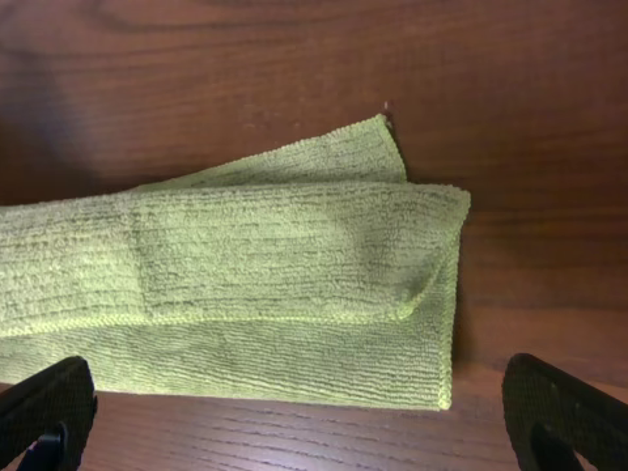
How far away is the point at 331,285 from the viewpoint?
0.577ft

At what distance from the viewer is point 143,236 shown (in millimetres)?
193

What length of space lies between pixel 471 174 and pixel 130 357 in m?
0.187

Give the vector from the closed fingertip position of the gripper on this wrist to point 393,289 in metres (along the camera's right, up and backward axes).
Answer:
(0.037, 0.012, -0.080)

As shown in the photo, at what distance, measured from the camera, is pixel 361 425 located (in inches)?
7.44

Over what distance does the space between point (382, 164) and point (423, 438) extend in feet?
0.406

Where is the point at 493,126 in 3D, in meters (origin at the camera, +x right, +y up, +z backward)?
(0.081, 0.049, -0.195)

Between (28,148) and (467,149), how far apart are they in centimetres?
29.1

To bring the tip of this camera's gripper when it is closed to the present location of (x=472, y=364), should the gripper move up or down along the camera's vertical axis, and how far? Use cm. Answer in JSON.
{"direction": "down", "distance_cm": 1.9}

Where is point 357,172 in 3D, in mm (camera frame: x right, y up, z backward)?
(21, 31, -208)

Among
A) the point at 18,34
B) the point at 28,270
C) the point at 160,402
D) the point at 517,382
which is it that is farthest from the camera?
the point at 18,34

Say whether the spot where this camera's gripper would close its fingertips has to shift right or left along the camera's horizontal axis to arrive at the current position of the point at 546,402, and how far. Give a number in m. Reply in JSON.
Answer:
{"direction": "right", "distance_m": 0.049}

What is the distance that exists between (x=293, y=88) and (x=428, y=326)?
142 mm

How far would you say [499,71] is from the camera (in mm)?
199

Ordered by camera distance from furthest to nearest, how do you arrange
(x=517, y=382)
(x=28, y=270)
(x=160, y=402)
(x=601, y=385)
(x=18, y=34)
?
1. (x=18, y=34)
2. (x=160, y=402)
3. (x=28, y=270)
4. (x=601, y=385)
5. (x=517, y=382)

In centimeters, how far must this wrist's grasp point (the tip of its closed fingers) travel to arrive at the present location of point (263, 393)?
10.6

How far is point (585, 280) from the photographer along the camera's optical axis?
0.173 meters

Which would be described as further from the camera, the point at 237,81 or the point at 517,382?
the point at 237,81

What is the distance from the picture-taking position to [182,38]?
263mm

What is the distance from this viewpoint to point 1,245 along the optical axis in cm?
19.5

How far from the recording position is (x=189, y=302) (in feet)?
0.618

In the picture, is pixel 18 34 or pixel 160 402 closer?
pixel 160 402

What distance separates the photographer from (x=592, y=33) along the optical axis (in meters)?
0.190

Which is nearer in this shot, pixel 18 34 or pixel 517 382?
pixel 517 382

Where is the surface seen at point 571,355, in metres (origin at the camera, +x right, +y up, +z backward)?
(0.100, -0.047, -0.171)

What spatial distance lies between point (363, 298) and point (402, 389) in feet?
0.131

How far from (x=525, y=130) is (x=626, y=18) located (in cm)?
6.1
